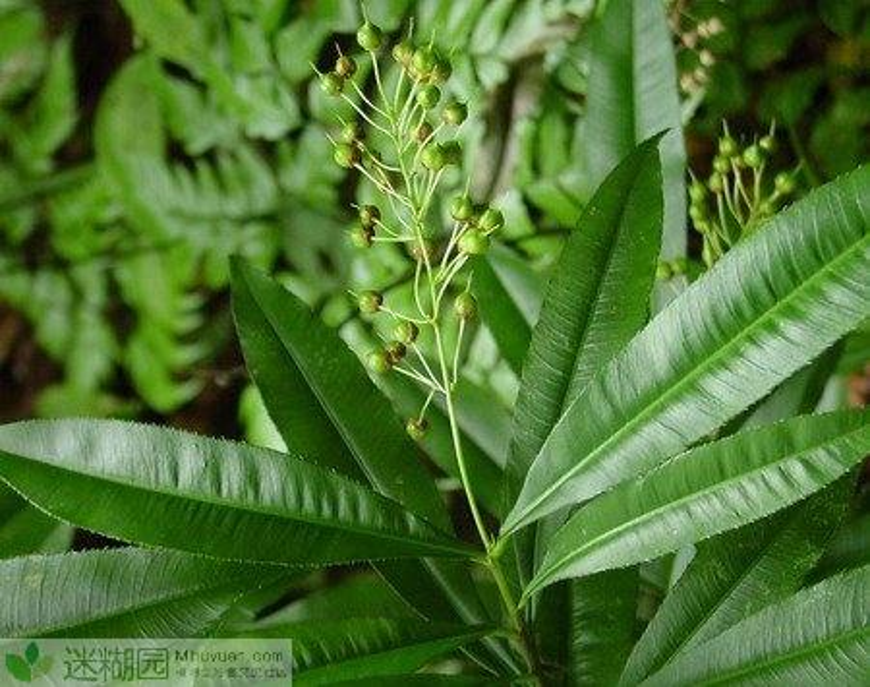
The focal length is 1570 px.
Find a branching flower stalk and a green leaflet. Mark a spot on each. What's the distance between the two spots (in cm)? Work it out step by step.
Branching flower stalk: pixel (408, 229), depth ≈ 33.5 cm
Green leaflet: pixel (325, 395), depth ≈ 35.4 cm
Gap across the image ≈ 4.1 cm
Depth gap = 35.4 - 33.5 = 1.9 cm
Distance = sqrt(gap across the image^2 + depth gap^2) = sqrt(4.1^2 + 1.9^2) = 4.5 cm
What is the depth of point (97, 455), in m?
0.310
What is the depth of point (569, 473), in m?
0.316
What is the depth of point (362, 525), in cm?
32.0
